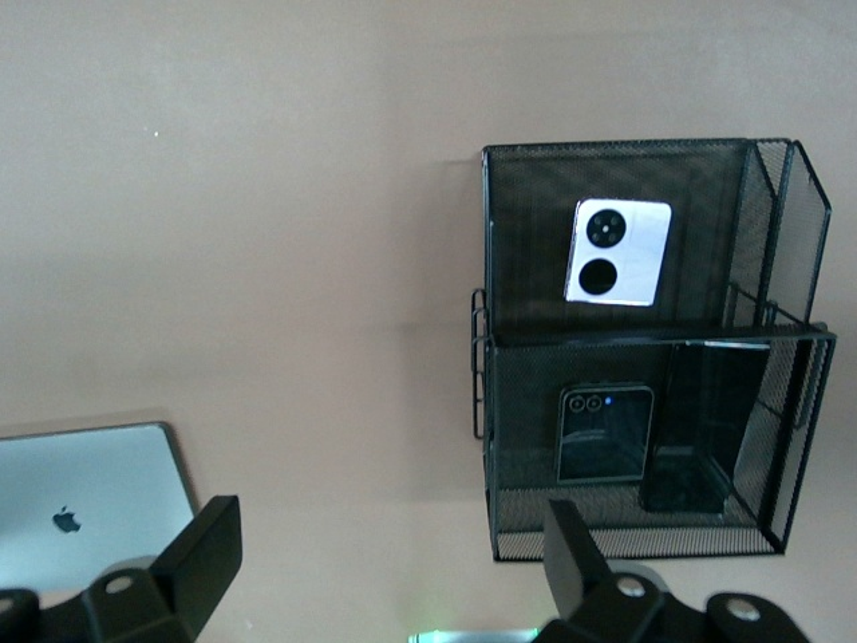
> Farther one, the dark slim slab or the basket?
The basket.
> Set the gripper width for the lilac-white phone at (617, 252): how wide is it, in centimeters?
7.7 cm.
> depth from camera for the lilac-white phone at (617, 252)
Answer in centimeters.
41.8 cm.
> What's the 3D distance the basket at (522, 275) to the small square black phone at (607, 434), in centimeters?
17.5 cm.
